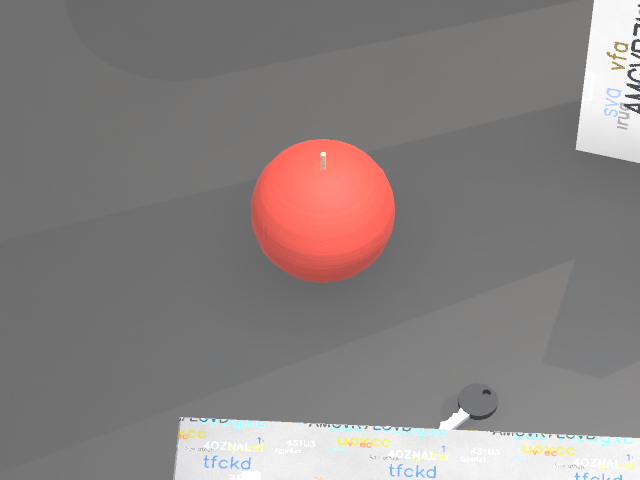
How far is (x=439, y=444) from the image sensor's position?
1132 mm

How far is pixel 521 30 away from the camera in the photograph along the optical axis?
137.6 cm

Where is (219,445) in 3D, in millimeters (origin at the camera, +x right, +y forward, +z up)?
(-43, 1131, -88)

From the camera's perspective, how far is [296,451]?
3.706ft

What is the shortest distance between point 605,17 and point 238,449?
283 mm

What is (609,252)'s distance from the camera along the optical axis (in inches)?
50.58

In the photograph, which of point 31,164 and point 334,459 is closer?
point 334,459

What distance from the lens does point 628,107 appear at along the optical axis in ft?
4.23

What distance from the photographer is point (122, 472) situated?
1.20 meters

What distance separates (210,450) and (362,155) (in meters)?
0.19

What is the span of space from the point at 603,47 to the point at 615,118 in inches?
1.95

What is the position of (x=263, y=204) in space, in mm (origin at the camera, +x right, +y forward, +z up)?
(-27, 1240, 17)

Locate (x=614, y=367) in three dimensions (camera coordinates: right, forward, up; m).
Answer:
(0.138, 1.242, -0.060)

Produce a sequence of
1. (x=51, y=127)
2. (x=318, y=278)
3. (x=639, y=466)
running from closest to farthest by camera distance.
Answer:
(x=639, y=466)
(x=318, y=278)
(x=51, y=127)

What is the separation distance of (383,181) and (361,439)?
161 millimetres

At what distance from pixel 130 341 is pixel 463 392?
0.523 feet

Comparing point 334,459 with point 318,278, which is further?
point 318,278

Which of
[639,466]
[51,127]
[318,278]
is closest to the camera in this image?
[639,466]

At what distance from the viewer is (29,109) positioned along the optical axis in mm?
1340

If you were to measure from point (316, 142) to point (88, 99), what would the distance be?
0.15 metres

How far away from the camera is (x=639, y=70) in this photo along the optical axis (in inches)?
49.91

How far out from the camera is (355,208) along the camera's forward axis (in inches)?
48.39
